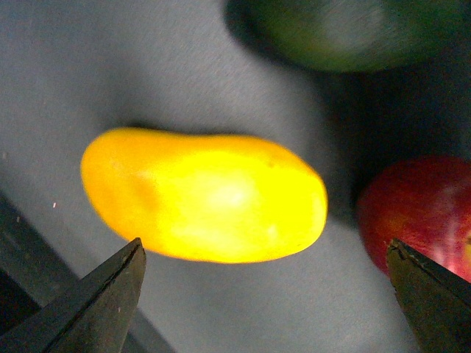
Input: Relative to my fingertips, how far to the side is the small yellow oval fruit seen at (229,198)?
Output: 1.0 cm left.
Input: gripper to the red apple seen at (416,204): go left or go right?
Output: Right.
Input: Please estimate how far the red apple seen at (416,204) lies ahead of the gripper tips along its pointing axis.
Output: 4.1 cm.
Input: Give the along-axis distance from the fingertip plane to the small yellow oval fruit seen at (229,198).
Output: 2.6 cm.
